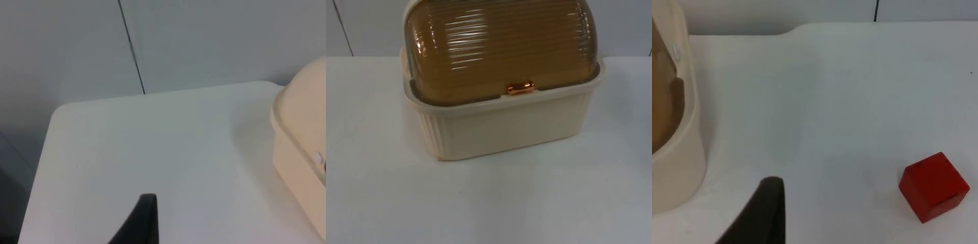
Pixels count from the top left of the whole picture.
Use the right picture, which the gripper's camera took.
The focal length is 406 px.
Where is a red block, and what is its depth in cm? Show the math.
Position in the image: (932, 186)
Endpoints: (917, 162), (948, 210)
Apparent size = sqrt((948 - 917)**2 + (210 - 162)**2) = 57 px
True size ~ 6.4 cm
Depth = focal length * true size / apparent size = 406 * 6.4 / 57 = 45.6 cm
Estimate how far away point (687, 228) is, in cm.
46.7
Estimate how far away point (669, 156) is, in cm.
37.9
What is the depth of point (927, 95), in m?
0.582
